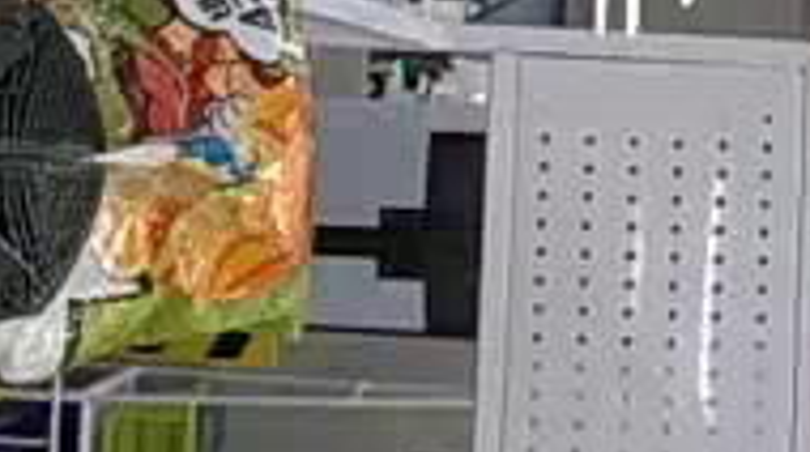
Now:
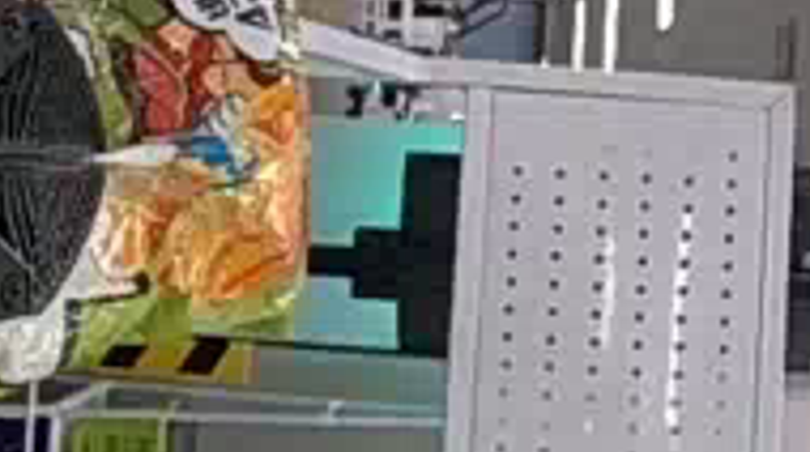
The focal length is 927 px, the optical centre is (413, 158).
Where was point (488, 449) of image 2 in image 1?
[520, 427]
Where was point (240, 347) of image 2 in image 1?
[266, 334]
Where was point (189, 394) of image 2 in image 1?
[219, 378]
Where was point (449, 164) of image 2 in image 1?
[474, 143]
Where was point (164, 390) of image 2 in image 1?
[193, 374]
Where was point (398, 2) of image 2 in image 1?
out of view
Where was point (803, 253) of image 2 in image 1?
out of view
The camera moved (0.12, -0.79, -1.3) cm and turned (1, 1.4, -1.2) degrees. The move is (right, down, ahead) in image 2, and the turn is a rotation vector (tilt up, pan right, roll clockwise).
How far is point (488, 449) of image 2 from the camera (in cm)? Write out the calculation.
Match in image 1: (520, 427)
Lens distortion: small
Corrected for the turn = (520, 427) rotated by (-1, -1.4, 1.2) degrees = (492, 446)
Disparity in x = 492 - 488 = 4 px, too small to triangulate
Depth ≈ 53.9 cm
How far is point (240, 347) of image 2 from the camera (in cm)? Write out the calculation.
Match in image 1: (266, 334)
Lens distortion: small
Corrected for the turn = (266, 334) rotated by (-1, -1.4, 1.2) degrees = (238, 348)
Disparity in x = 238 - 240 = -2 px, too small to triangulate
Depth ≈ 224.1 cm
